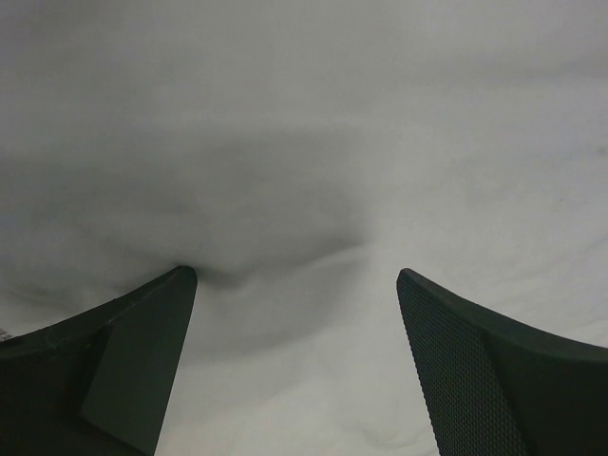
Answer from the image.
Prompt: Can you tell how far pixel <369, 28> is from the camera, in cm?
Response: Looks like 12.4 cm.

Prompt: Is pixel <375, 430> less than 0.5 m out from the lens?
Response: Yes.

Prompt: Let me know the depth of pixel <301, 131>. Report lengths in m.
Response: Pixel <301, 131> sits about 0.135 m away.

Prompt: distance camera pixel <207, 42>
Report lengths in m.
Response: 0.113 m, roughly.

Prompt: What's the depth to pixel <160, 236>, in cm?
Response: Roughly 14.0 cm.

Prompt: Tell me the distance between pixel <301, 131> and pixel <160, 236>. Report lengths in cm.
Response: Roughly 6.6 cm in a straight line.

